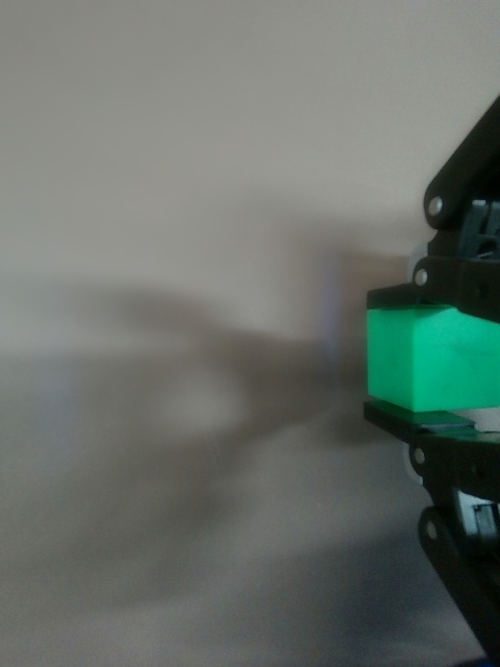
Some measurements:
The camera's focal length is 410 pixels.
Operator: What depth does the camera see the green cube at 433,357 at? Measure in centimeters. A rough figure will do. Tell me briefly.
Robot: Roughly 14 cm from the viewpoint.
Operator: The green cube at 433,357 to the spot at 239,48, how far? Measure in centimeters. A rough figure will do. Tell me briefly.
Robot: ~19 cm
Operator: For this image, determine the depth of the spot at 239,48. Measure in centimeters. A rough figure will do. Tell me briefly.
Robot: Estimated at 21 cm.
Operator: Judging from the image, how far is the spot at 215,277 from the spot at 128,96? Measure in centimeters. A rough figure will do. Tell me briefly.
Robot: About 9 cm.
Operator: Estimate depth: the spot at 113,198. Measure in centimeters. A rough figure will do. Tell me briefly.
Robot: Approximately 18 cm.
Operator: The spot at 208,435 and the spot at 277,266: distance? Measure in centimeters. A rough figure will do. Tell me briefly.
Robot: Looks like 9 cm.
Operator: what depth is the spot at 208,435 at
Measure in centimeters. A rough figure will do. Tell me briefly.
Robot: Around 19 cm.
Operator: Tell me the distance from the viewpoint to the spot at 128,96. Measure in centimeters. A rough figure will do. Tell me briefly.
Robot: It's roughly 19 cm from the lens.
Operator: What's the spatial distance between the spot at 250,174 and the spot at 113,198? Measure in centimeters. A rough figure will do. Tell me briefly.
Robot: Close to 7 cm.
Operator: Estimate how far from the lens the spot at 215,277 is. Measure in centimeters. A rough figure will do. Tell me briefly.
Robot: The depth is 19 cm.
